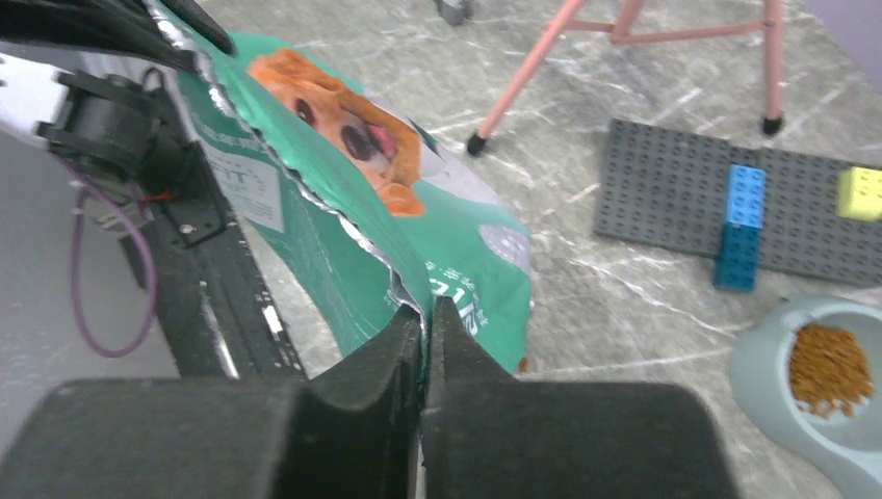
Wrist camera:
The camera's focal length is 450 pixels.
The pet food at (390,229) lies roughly 2.8 cm from the fingertips.
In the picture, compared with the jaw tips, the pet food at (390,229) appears higher.
